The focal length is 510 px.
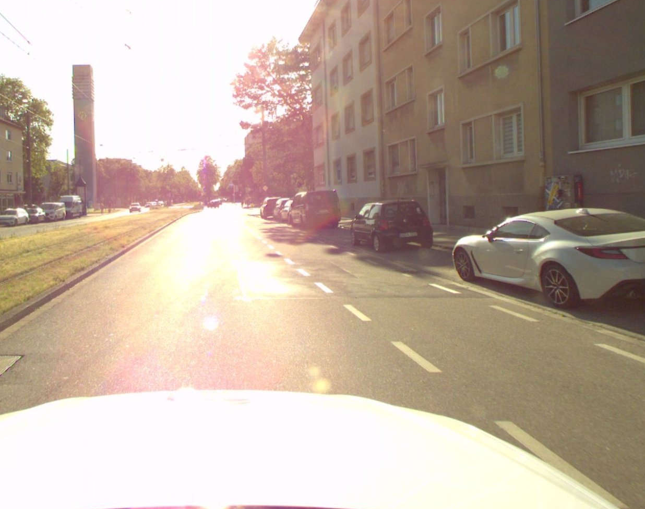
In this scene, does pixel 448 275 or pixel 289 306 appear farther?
pixel 448 275

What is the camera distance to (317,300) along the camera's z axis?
8224 millimetres

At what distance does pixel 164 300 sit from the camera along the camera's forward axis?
7.77m

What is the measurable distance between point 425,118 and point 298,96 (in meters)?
37.8

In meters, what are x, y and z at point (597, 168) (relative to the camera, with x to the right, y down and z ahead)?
(6.02, -2.04, 13.31)

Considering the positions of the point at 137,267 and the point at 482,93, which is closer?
the point at 137,267

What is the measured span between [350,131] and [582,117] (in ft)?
62.8

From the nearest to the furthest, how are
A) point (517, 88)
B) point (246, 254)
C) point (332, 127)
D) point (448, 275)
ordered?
1. point (448, 275)
2. point (246, 254)
3. point (517, 88)
4. point (332, 127)

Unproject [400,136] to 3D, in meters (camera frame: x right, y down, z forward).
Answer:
(3.37, -5.47, 24.74)

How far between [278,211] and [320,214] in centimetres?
1114

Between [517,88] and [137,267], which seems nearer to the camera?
[137,267]

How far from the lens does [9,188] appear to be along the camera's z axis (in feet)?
192

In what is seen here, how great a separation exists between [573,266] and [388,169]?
1913cm

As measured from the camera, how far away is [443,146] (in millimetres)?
20731

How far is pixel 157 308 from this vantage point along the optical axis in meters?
7.15

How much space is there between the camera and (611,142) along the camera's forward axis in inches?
520

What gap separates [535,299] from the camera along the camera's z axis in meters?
8.87

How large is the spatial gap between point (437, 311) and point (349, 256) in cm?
706

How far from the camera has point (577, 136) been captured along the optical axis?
552 inches

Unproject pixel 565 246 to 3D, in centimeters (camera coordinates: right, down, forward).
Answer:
(321, -15, 805)

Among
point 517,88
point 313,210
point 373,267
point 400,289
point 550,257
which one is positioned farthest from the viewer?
point 313,210

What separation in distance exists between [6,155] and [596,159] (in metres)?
65.2

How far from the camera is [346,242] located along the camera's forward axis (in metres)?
19.1
